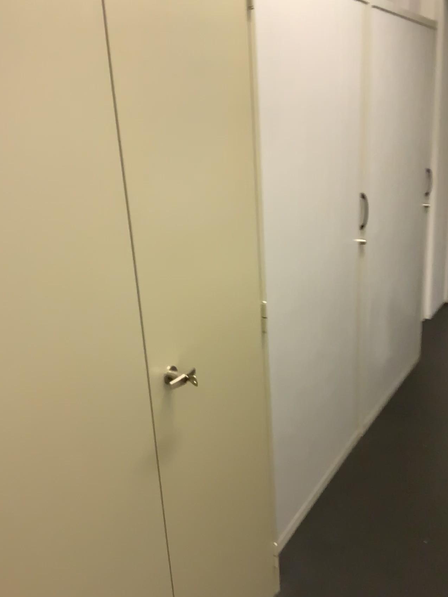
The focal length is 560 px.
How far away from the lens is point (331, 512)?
2165mm

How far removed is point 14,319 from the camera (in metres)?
0.87

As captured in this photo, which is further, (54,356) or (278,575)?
(278,575)

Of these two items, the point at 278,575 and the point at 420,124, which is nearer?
the point at 278,575

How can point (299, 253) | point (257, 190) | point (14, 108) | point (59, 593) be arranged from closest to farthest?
point (14, 108) < point (59, 593) < point (257, 190) < point (299, 253)

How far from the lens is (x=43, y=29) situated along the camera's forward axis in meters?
0.85

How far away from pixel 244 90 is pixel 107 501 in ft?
3.12

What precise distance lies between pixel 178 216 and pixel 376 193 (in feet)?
4.97

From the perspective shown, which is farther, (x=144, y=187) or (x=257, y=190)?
(x=257, y=190)

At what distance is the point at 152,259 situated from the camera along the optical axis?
1.13 metres

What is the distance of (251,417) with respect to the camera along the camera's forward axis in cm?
155

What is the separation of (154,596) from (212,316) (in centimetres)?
64

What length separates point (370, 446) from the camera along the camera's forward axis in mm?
2566

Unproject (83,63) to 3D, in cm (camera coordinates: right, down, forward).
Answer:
(-23, -38, 92)

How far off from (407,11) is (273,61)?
144 cm

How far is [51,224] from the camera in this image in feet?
2.98

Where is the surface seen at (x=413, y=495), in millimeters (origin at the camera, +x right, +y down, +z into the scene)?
(754, 789, 2228)

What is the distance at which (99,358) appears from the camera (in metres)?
1.04

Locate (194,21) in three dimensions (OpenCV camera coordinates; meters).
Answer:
(-0.06, -0.56, 1.14)

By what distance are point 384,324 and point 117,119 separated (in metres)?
2.10

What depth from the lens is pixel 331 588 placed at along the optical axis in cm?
182

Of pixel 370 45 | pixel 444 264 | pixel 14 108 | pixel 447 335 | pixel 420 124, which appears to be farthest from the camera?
pixel 444 264

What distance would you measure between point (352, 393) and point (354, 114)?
1.20 meters
